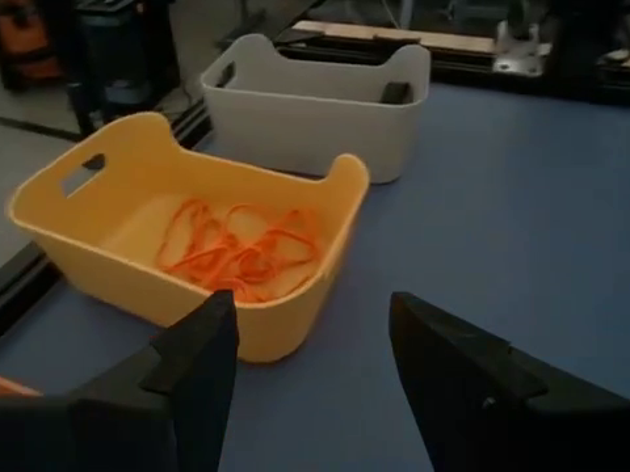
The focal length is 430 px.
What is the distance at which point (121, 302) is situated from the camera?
27.1 centimetres

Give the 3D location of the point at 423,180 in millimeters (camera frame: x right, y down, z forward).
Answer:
(99, -52, 404)

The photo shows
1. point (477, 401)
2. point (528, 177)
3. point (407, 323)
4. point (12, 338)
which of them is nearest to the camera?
point (477, 401)

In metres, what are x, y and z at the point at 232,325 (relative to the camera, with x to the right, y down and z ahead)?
(-0.018, 0.020, 0.092)

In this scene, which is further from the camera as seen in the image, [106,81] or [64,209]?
[106,81]

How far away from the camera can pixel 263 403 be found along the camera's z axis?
24.3cm

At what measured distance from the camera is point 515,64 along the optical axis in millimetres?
544

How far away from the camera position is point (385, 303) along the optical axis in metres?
0.30

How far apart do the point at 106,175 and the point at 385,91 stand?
28.7 centimetres

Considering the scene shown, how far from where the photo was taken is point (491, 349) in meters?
0.08

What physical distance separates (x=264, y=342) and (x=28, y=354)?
16.1 cm

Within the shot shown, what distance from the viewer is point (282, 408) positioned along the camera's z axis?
0.792 feet

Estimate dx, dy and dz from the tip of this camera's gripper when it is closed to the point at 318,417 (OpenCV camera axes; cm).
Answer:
(0.1, 8.2, 12.9)

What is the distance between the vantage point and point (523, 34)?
59.6 centimetres

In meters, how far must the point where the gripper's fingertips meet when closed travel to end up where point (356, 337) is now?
0.17

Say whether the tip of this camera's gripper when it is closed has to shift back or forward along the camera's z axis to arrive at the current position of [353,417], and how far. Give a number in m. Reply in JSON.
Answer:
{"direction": "forward", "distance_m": 0.130}

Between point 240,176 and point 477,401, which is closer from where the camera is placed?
point 477,401

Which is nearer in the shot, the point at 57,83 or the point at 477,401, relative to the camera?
the point at 477,401

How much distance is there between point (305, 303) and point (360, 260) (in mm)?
116

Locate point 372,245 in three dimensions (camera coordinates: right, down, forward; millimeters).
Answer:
(44, 8, 340)

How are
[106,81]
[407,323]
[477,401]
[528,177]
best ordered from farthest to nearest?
[106,81], [528,177], [407,323], [477,401]

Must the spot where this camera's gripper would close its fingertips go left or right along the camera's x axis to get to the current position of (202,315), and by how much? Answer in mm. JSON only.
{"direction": "left", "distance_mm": 24}

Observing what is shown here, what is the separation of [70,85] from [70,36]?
0.23 metres

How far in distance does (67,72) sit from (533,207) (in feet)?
6.25

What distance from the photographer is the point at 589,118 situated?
489 millimetres

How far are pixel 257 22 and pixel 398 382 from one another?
336.2 centimetres

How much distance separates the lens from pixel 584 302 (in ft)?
1.00
